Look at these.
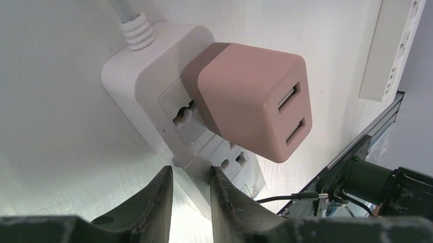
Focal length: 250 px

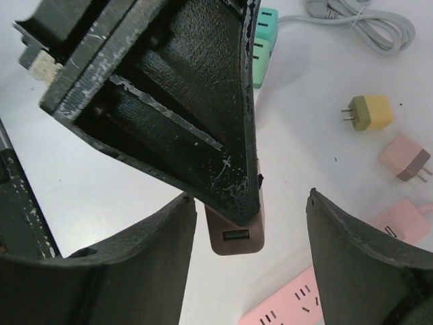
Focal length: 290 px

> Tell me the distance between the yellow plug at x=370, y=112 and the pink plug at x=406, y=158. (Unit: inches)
roughly 2.8 in
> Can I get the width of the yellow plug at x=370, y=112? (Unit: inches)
roughly 2.1 in
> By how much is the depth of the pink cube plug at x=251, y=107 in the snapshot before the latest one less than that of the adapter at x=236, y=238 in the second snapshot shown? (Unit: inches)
2.0 in
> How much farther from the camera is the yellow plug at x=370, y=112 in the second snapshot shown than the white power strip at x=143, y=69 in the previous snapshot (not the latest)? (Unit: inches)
10.7 in
